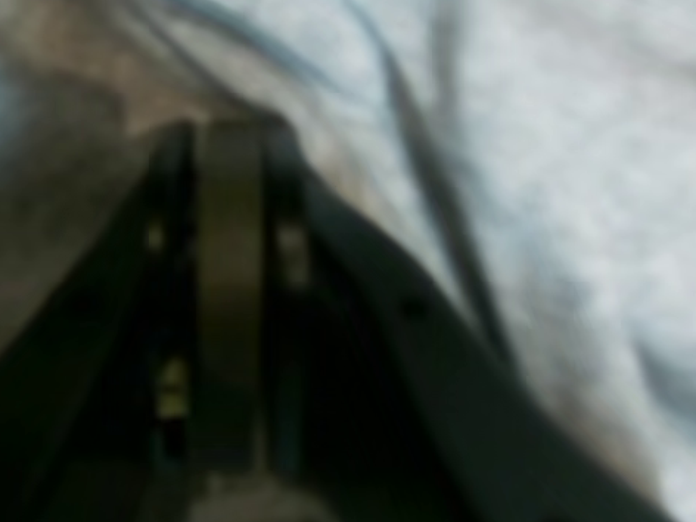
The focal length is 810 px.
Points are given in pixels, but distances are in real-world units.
point-to-point distance pixel (574, 16)–pixel (295, 109) - 1.6 in
point-to-point distance pixel (391, 333)–pixel (527, 500) - 0.9 in
point-to-point distance pixel (292, 68)–pixel (99, 74) - 1.1 in
shallower of pixel (99, 74) and pixel (391, 333) - pixel (391, 333)
closer to viewer pixel (295, 109) vs pixel (527, 500) - pixel (527, 500)
pixel (574, 16) distance from lens - 4.5 in
depth of pixel (25, 14) - 4.3 in
